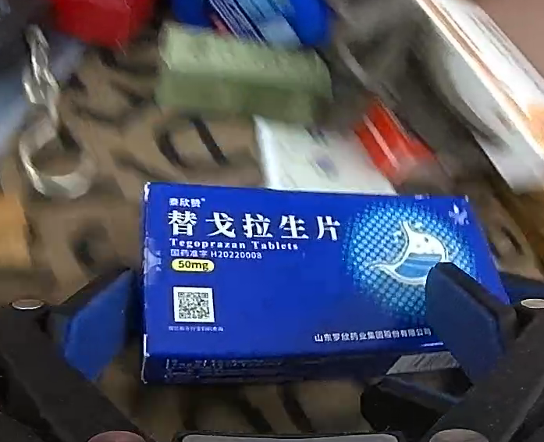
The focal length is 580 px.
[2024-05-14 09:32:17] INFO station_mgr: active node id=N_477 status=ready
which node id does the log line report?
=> The log reports node id N_477.
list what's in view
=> medicine box, gripper jaws, green block-like item, metal chain or ring, red items, white card or paper
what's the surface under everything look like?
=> It's a brown surface with a dark, blurry pattern on it.
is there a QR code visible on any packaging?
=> Yes, there's a QR code on the front of the box.
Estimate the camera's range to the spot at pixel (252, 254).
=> 14.1 centimetres
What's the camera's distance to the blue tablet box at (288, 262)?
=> 14.1 centimetres
